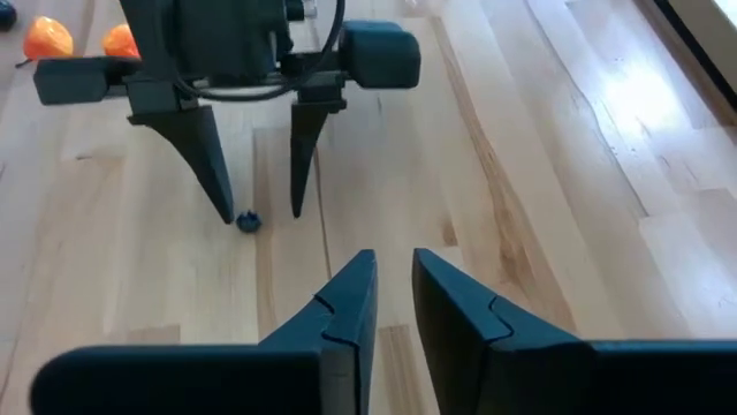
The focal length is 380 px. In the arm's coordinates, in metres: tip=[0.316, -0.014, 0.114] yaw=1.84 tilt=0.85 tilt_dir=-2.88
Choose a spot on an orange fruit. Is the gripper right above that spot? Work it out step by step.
Orange fruit: pixel (50, 42)
Where the gripper would land: (381, 337)
Error right in the picture ≈ -0.247 m
Error up in the picture ≈ 0.204 m
Picture right, in the arm's axes = (cos(yaw), sin(yaw)) = (cos(1.84), sin(1.84)) = (-0.266, 0.964)
Picture up, in the arm's axes = (-sin(yaw), cos(yaw)) = (-0.964, -0.266)
Move = error right · picture right + error up · picture up = -0.247 · (-0.266, 0.964) + 0.204 · (-0.964, -0.266) = (-0.131, -0.292) m
New position = tip + move = (0.316, -0.014) + (-0.131, -0.292) = (0.185, -0.306) m
Distance to move = √((-0.131)² + (-0.292)²) = 0.320 m
Lined up (within 0.02 m)? 0.320 ≥ 0.02, so no
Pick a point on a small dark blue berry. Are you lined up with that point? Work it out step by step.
Small dark blue berry: pixel (249, 223)
Where the gripper would land: (381, 337)
Error right in the picture ≈ -0.084 m
Error up in the picture ≈ 0.068 m
Picture right, in the arm's axes = (cos(yaw), sin(yaw)) = (cos(1.84), sin(1.84)) = (-0.266, 0.964)
Picture up, in the arm's axes = (-sin(yaw), cos(yaw)) = (-0.964, -0.266)
Move = error right · picture right + error up · picture up = -0.084 · (-0.266, 0.964) + 0.068 · (-0.964, -0.266) = (-0.043, -0.099) m
New position = tip + move = (0.316, -0.014) + (-0.043, -0.099) = (0.273, -0.113) m
Distance to move = √((-0.043)² + (-0.099)²) = 0.108 m
Lined up (within 0.02 m)? 0.108 ≥ 0.02, so no
